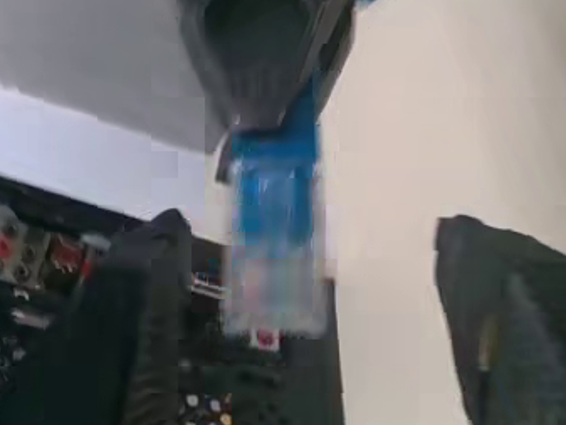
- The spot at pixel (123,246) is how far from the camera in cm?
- Close to 8.8 centimetres.
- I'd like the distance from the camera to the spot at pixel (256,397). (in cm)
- Roughly 29.2 centimetres from the viewpoint.
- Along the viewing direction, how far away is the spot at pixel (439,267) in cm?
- Roughly 10.6 centimetres.
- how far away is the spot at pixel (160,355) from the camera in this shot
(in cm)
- Around 7.8 centimetres.
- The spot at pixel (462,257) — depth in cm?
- The camera is 9.2 centimetres from the spot at pixel (462,257).
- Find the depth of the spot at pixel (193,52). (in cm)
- About 8.4 centimetres.
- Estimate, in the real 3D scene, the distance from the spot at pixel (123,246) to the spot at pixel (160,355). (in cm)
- Somewhere around 1.7 centimetres.
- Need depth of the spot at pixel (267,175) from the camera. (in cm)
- The depth is 7.9 centimetres.
